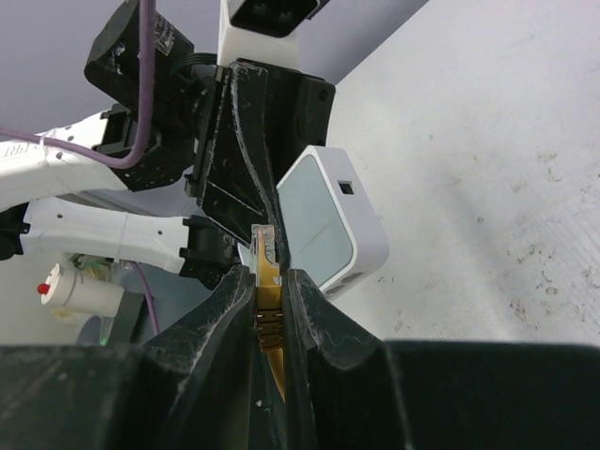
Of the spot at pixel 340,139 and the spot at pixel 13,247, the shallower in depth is the spot at pixel 13,247.
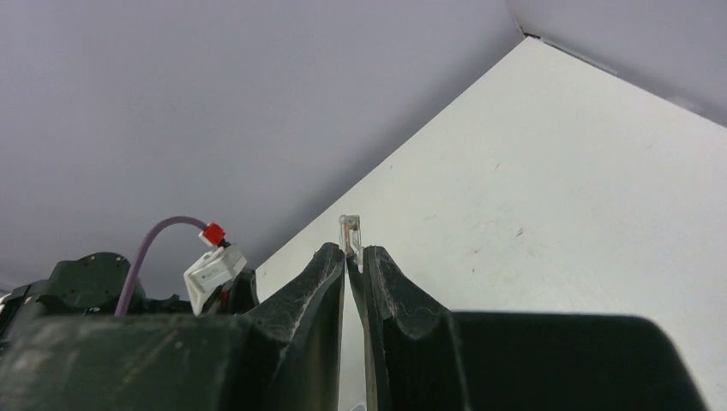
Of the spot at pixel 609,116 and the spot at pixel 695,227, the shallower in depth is the spot at pixel 695,227.
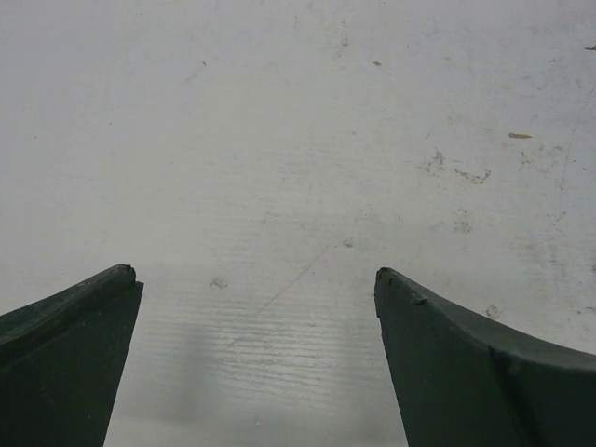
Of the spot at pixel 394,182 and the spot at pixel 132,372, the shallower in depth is the spot at pixel 132,372.
